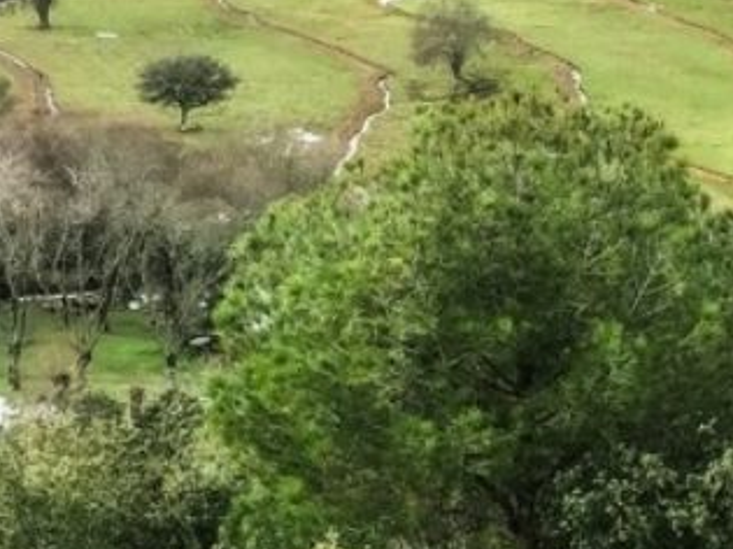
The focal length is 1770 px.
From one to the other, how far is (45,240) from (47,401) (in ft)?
56.5

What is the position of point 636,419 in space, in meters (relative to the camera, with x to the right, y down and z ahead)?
(4.10, 2.23, 26.77)

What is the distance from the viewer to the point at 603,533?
25.1 metres

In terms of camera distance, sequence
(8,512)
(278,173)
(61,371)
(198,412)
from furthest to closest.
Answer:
(278,173), (61,371), (198,412), (8,512)

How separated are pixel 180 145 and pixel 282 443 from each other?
152 feet

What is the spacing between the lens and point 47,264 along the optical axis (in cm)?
6270

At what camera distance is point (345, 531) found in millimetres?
26972

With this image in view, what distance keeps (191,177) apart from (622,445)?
41.2m

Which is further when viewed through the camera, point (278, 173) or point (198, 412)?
point (278, 173)

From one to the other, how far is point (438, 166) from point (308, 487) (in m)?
5.23

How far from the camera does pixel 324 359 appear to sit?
2676cm

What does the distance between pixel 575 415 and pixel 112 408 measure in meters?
16.1

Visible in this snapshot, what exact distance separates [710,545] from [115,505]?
892 centimetres

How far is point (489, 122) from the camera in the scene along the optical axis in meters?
28.0

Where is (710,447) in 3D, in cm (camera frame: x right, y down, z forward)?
(524, 266, 2665)

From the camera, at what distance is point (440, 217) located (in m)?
26.6

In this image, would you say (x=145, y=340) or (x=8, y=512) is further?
(x=145, y=340)

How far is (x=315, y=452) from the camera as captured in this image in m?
26.9

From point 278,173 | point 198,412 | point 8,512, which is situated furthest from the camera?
point 278,173

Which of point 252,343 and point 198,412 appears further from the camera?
point 198,412

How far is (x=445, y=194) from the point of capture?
1051 inches

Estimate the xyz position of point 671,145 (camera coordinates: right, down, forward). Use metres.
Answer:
(4.98, -2.14, 28.74)

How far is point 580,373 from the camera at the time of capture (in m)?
26.4
